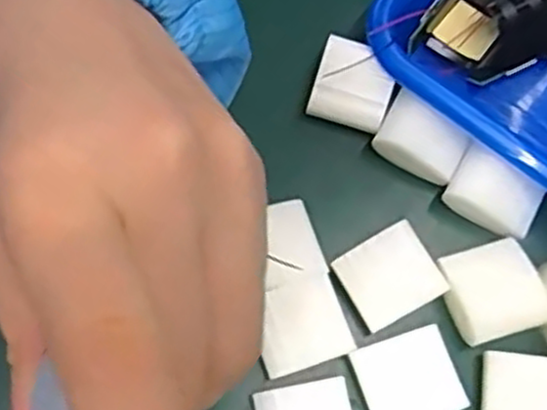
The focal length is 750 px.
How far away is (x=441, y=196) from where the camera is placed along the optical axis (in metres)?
0.325

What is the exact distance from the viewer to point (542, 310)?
30.5 cm

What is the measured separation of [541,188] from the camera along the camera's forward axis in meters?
0.314

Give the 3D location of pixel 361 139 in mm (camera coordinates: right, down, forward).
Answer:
(38, -30, 337)

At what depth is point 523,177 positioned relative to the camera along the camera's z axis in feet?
1.033

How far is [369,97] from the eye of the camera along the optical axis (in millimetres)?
325

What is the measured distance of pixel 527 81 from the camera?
346 mm

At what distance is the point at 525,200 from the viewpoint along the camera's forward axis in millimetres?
316

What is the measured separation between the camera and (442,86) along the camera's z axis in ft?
1.048

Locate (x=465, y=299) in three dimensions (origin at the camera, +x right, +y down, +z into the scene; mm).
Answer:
(75, 37, 309)

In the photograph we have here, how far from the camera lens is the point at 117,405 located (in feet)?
0.355

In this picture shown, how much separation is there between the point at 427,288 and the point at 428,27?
0.119 metres

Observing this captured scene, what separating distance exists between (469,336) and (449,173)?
67 millimetres

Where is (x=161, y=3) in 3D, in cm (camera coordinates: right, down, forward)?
(-2.9, -5.3, 19.1)
